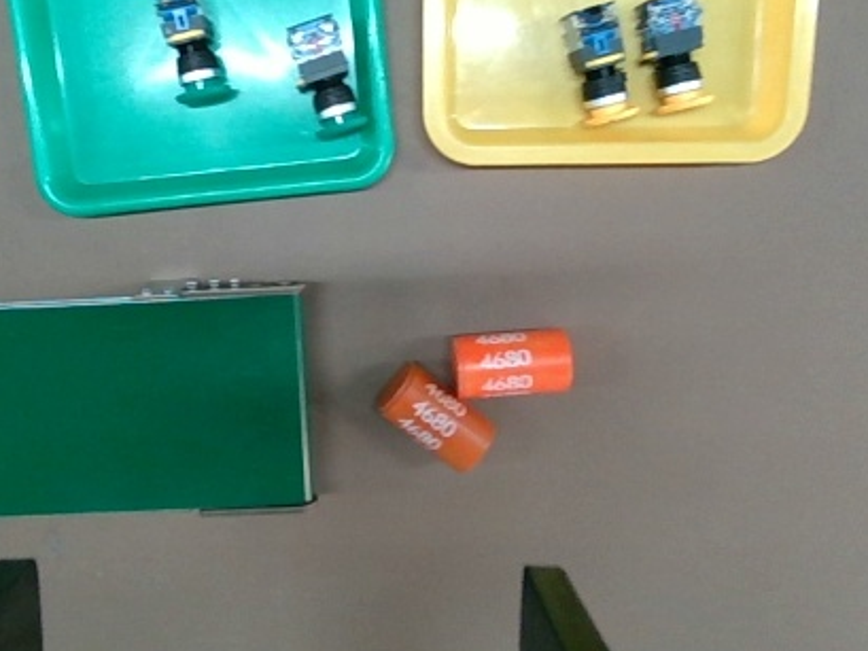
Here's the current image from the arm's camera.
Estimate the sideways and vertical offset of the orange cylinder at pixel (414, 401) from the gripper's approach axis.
right 67 mm, then down 72 mm
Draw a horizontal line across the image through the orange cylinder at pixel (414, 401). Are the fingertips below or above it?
below
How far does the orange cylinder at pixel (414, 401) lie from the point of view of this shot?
593 mm
